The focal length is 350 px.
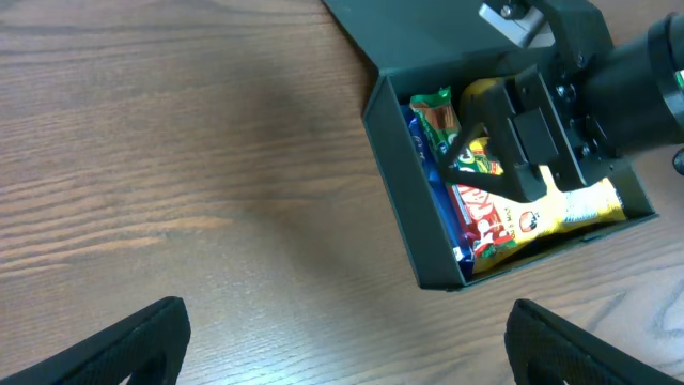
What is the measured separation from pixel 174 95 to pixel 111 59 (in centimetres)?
7.1

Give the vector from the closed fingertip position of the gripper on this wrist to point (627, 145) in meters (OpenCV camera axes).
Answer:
(0.139, -0.057, 0.073)

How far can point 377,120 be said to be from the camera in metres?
0.326

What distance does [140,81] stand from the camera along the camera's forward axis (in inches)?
13.14

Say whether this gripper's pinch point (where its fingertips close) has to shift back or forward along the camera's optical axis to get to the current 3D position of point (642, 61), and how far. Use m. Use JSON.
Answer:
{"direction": "forward", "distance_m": 0.058}

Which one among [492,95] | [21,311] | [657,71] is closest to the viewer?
[657,71]

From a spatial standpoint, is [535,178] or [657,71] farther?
[535,178]

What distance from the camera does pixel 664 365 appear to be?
34.7cm

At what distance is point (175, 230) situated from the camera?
1.000 ft

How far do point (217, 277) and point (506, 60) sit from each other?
0.331m

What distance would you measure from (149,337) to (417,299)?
0.279 m

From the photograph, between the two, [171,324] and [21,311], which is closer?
[171,324]

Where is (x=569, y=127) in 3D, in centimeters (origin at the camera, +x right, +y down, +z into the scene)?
(10.9, -3.2, 16.8)

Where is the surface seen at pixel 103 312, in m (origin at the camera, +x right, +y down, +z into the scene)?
(-0.197, 0.097, 0.280)

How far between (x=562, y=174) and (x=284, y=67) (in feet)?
0.935

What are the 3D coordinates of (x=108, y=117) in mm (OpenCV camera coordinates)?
(-220, -71, 320)

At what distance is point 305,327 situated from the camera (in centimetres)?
30.2

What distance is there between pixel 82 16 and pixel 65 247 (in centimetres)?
22.9

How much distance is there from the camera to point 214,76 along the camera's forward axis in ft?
1.140

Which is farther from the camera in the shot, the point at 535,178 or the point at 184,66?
the point at 184,66

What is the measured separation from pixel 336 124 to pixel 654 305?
38.5 cm

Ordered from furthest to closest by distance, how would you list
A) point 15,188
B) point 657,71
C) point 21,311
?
point 15,188 > point 21,311 > point 657,71

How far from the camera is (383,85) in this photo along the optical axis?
0.976ft

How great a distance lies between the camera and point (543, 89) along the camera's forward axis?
166mm

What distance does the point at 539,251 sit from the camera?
29.1cm

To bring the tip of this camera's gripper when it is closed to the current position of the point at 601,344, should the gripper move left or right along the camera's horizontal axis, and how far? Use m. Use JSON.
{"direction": "right", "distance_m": 0.051}

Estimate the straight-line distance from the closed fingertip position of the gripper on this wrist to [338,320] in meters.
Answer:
0.227
